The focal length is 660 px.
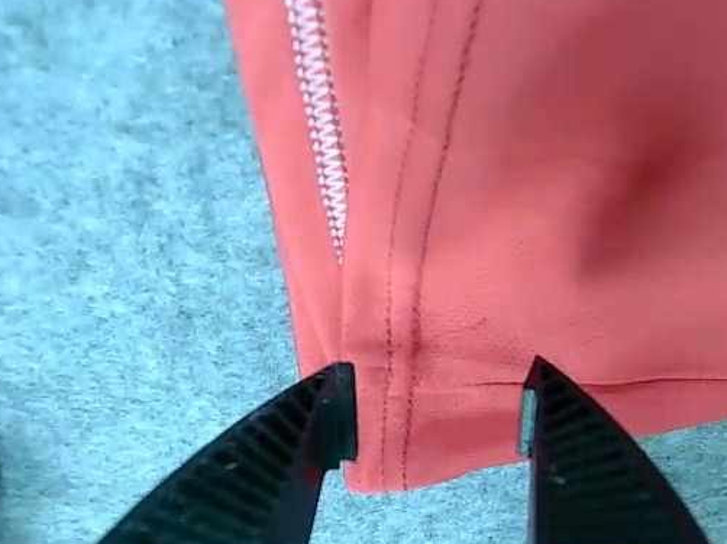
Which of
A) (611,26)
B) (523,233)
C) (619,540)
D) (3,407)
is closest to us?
(619,540)

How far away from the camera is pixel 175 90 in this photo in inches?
5.10

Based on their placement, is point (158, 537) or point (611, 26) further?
point (611, 26)

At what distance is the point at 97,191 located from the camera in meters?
0.14

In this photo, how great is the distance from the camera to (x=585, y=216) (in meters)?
0.14

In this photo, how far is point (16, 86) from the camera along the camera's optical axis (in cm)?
12.9

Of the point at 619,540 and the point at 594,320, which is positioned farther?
the point at 594,320

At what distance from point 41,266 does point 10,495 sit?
97mm

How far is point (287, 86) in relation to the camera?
0.12 metres

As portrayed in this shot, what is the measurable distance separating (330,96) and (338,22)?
0.044ft

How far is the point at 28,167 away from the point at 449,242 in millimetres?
90

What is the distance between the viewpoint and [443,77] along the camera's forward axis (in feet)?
0.39

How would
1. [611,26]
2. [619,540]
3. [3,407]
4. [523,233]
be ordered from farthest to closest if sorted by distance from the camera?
1. [3,407]
2. [523,233]
3. [611,26]
4. [619,540]

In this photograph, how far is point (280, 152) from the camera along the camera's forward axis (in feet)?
0.42

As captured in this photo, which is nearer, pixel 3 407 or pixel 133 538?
pixel 133 538

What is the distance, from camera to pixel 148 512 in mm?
89

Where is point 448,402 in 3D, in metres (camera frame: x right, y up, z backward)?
(0.022, -0.035, -0.173)

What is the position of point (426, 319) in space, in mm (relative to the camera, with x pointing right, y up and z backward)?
(15, -11, -153)

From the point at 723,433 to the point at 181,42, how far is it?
183 mm

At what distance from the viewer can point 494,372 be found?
0.17m

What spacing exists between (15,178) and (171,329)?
0.163 feet

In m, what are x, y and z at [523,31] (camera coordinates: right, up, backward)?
(0.028, 0.042, -0.114)
